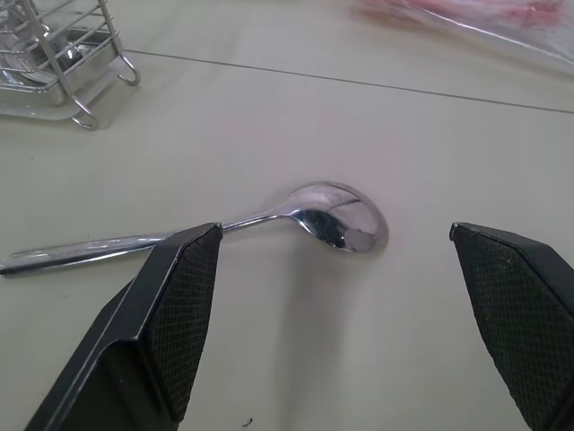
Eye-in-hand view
**Camera distance of point (291, 395)? A rough figure will do.**
The camera's distance to point (291, 395) comes out to 11 cm.

**Could you estimate how far point (275, 400) is from the camera? A rough figure will do.**
The camera's distance to point (275, 400) comes out to 11 cm.

**Can you tell how far point (381, 271) is from the camera? A rough figure will do.**
The range from the camera to point (381, 271) is 14 cm.

**So how far away from us is point (516, 274) in this picture? A rough figure will do.**
The depth of point (516, 274) is 7 cm.

**Has point (75, 100) got more than 30 cm of space between it and the camera? Write 1 for yes and 0 for no.**
0

**What's the range from the camera to point (272, 296)? A rough figure will do.**
Relative to the camera, point (272, 296) sits at a depth of 13 cm.

